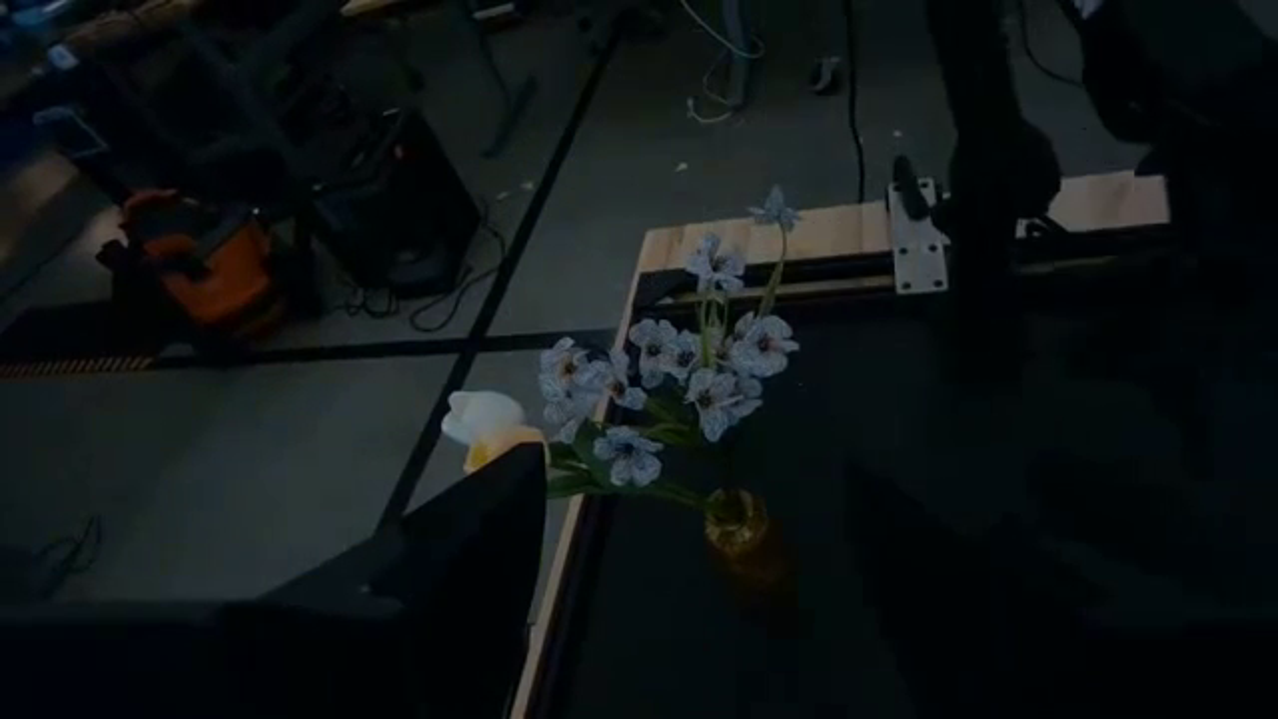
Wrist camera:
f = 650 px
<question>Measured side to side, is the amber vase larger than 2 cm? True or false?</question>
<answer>True</answer>
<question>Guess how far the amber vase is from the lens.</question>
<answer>48.8 cm</answer>
